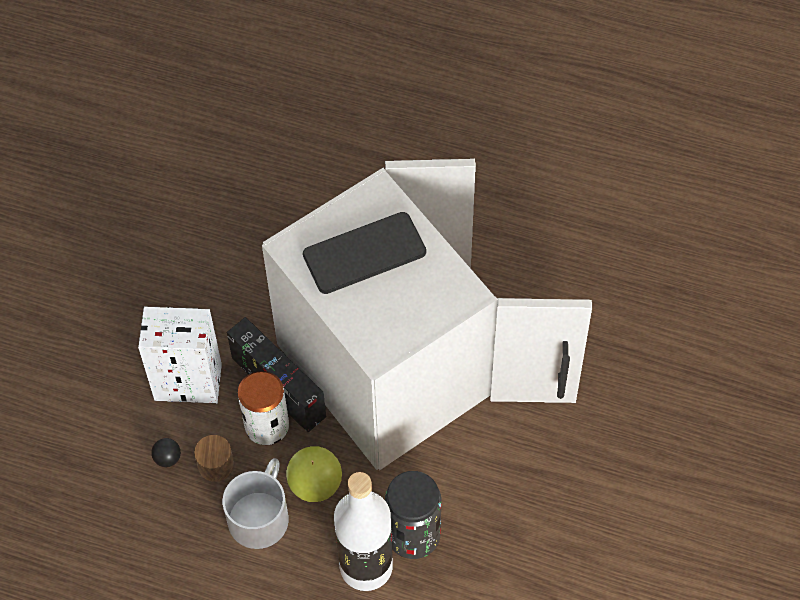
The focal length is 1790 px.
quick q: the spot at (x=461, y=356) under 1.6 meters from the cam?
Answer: No.
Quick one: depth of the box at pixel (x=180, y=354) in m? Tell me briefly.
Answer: About 2.55 meters from the camera.
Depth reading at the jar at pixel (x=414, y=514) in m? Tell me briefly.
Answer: Depth: 2.44 meters.
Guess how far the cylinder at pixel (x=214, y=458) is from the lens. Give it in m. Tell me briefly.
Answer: Depth: 2.59 meters.
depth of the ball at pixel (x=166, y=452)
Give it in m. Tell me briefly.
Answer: Maybe 2.61 meters.
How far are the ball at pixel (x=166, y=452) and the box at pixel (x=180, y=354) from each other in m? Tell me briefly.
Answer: About 0.16 meters.
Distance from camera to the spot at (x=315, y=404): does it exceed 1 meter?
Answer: Yes.
